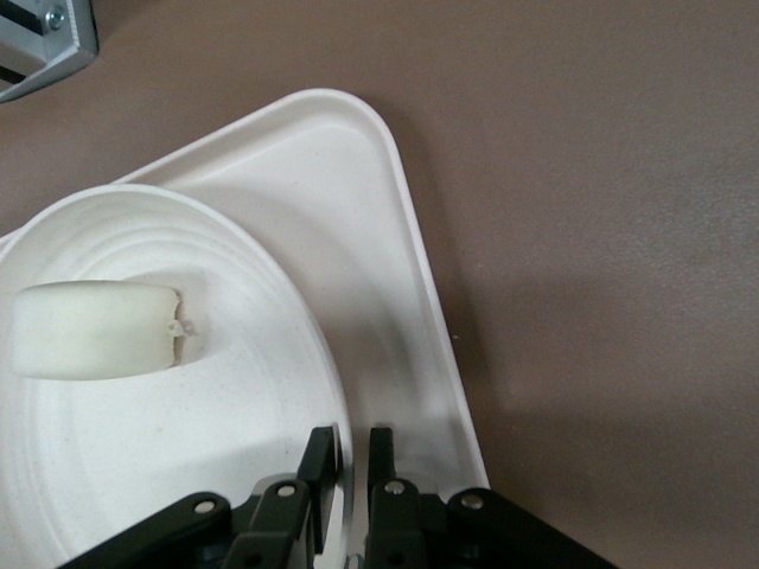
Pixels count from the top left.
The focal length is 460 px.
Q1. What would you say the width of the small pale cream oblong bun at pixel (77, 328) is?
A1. 3.6 cm

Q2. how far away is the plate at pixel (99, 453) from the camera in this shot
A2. 20.8 cm

